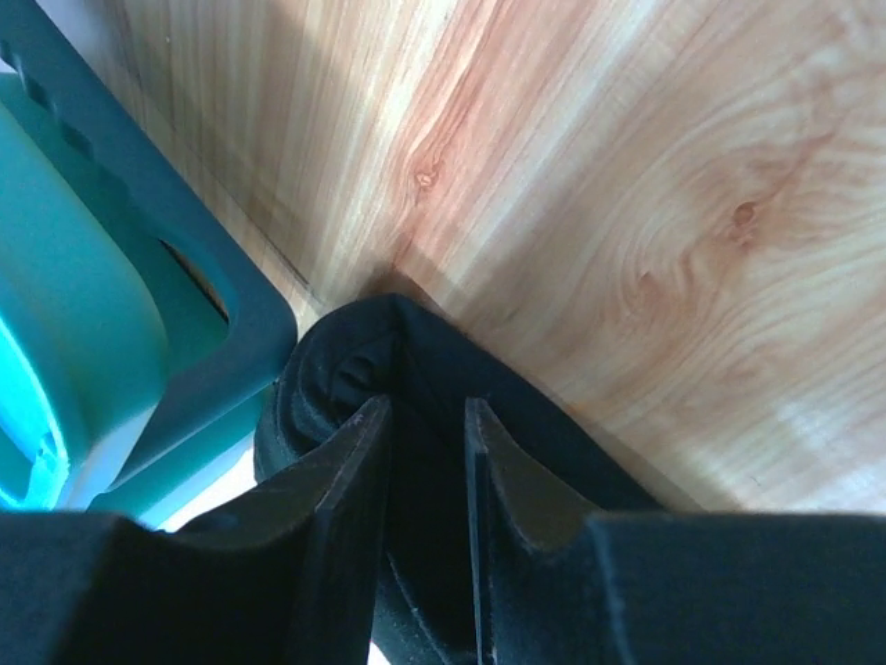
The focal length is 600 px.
Suppose you drive the end effector forward by 3 cm. Would you still come up short of the black cloth near (381,347)? Write 1 for yes and 0 for no.
0
Align with the black cloth near (381,347): left or right? Tell me briefly.
Pretty sure it's left.
